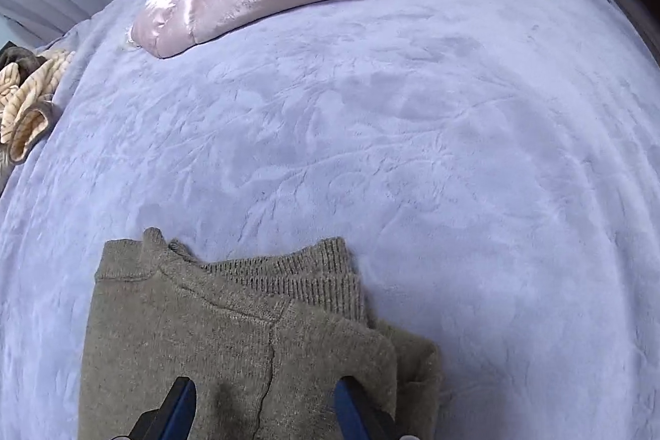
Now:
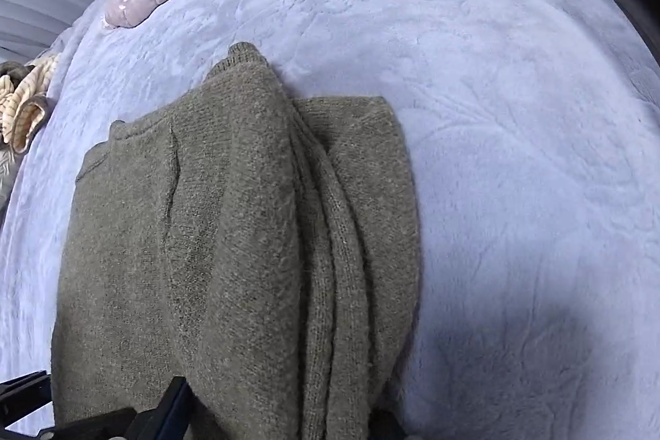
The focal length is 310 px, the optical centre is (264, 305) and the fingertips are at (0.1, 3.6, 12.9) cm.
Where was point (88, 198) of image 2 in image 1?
[120, 320]
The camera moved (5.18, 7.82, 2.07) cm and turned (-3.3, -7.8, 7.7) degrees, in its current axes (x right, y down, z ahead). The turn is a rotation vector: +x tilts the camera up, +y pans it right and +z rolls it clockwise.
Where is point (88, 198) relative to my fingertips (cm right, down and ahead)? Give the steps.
Match in image 1: (120, 320)
Lens distortion: too large to triangulate
Depth: about 18.0 cm
Right of the camera: about -12.2 cm
Down from the camera: about -7.4 cm
From the fingertips = (right, down, depth) - fingertips = (-12.2, -7.4, 18.0) - (0.1, 3.6, 12.9) = (-12.3, -11.0, 5.1) cm
Would the fingertips close on that exact spot? no
